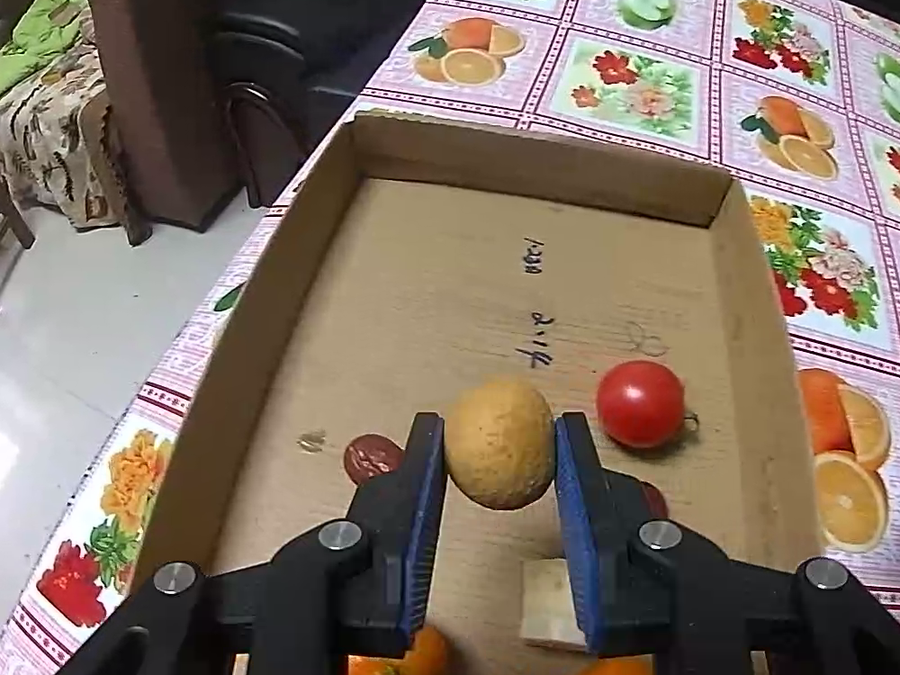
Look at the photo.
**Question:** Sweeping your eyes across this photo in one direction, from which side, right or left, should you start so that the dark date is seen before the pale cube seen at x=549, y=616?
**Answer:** left

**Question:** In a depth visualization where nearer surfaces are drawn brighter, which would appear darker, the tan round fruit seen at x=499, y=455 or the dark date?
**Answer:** the dark date

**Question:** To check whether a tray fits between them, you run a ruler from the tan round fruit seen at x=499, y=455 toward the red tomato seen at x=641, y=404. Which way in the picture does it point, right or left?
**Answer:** right

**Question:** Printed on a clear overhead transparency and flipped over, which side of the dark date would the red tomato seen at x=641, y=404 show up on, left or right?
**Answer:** left

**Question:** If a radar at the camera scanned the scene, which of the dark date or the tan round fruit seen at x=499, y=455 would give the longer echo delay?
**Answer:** the dark date

